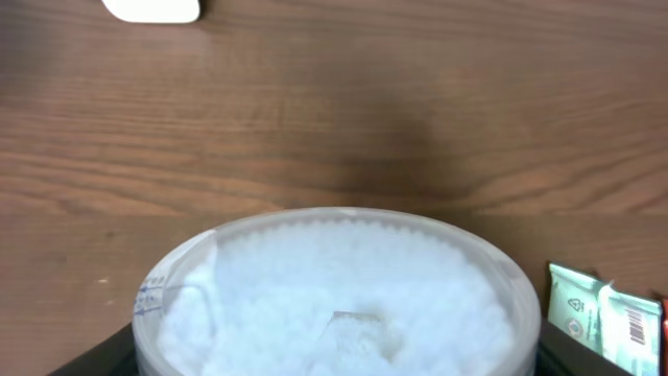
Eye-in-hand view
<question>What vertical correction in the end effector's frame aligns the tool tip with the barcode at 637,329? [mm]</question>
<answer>128 millimeters down.</answer>
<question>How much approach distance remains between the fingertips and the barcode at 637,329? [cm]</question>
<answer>Approx. 11.2 centimeters.</answer>
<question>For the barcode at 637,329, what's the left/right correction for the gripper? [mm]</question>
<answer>226 millimeters right.</answer>
